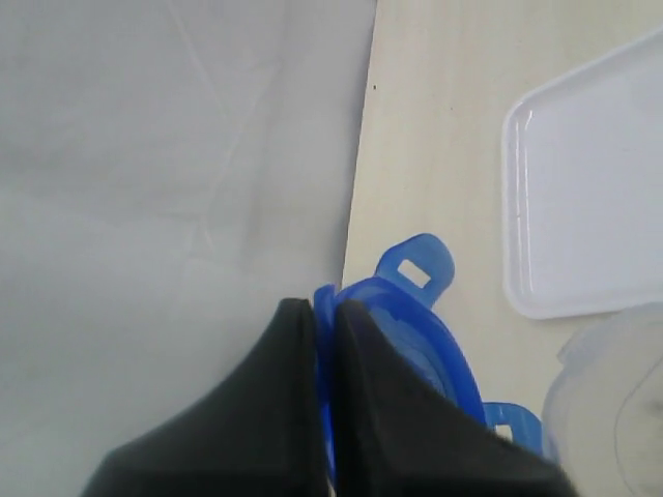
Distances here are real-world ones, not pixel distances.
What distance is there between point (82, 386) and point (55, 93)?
272 mm

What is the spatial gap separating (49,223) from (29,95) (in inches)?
4.69

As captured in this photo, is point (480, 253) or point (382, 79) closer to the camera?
point (480, 253)

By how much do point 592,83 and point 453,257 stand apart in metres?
0.18

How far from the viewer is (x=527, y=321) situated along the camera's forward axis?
1.274ft

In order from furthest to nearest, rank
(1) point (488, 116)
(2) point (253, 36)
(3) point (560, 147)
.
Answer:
(2) point (253, 36) → (1) point (488, 116) → (3) point (560, 147)

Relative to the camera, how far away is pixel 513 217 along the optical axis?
0.42 m

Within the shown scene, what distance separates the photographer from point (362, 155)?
2.170ft

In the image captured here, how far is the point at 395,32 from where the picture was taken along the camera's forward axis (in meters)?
0.68

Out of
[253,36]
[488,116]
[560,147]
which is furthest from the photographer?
[253,36]

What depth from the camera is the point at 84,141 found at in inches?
19.47

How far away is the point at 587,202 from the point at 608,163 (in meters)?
0.03

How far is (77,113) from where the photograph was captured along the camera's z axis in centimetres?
49.5

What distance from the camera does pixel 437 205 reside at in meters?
0.51

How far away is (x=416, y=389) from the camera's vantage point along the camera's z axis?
0.08 meters

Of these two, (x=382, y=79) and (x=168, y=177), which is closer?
(x=168, y=177)

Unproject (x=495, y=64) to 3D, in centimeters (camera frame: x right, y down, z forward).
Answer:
(16.1, -15.5, 49.8)

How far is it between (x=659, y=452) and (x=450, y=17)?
1.565 feet

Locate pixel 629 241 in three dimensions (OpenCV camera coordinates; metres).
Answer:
(0.198, 0.011, 0.340)

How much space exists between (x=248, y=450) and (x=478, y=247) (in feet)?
1.36

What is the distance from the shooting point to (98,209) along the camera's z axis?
0.49 m

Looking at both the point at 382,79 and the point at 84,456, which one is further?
the point at 382,79

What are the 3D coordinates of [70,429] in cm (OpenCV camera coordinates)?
(-22.2, 17.5, 44.2)
